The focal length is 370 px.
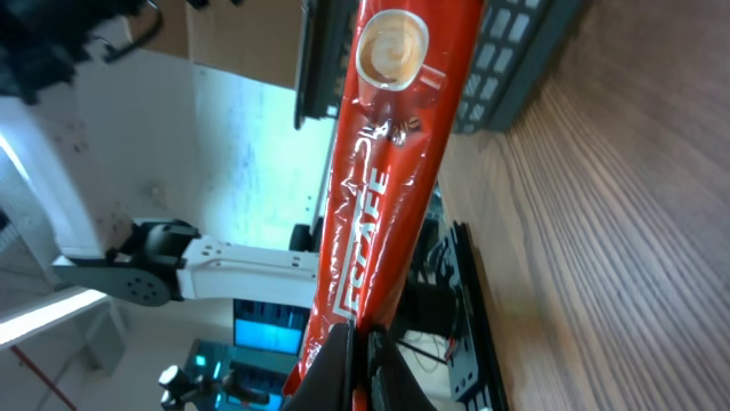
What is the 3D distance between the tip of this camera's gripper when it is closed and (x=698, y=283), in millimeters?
228

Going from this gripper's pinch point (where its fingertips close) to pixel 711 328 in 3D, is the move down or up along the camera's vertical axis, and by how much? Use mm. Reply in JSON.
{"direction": "down", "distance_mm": 33}

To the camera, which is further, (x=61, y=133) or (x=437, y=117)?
(x=61, y=133)

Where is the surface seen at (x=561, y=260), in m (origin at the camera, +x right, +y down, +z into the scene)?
(0.181, 0.051, 0.332)

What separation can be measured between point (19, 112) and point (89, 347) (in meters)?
3.722

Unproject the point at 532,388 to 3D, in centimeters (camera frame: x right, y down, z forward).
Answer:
(15.6, 16.9, 33.6)

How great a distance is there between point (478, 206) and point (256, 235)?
2860 millimetres

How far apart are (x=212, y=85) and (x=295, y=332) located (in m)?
1.687

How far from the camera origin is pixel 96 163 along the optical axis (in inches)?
14.83

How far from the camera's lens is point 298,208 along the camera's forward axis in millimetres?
3026

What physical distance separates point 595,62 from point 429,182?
34.9cm

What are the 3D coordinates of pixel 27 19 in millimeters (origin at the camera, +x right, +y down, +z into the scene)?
(-242, -134, 267)

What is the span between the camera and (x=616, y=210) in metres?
0.282

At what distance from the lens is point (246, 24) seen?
80.9 cm

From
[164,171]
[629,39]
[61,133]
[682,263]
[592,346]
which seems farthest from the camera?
[164,171]

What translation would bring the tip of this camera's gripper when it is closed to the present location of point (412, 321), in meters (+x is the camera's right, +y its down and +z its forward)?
(0.059, 0.100, 0.333)

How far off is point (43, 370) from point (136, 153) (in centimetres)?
179.5

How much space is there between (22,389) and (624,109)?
377.4 cm

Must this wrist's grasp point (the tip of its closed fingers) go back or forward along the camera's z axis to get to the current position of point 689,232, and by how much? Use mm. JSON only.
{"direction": "forward", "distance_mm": 129}

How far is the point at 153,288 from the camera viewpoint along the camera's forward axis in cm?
39.4

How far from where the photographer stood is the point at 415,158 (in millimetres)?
89

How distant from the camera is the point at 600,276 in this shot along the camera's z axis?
0.284m

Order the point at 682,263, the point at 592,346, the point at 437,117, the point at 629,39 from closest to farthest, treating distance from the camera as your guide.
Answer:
1. the point at 437,117
2. the point at 682,263
3. the point at 592,346
4. the point at 629,39

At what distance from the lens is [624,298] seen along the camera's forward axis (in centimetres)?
25.9

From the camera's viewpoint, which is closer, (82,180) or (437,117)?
(437,117)

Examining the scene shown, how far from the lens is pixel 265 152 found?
2717 millimetres

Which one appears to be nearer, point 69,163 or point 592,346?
point 592,346
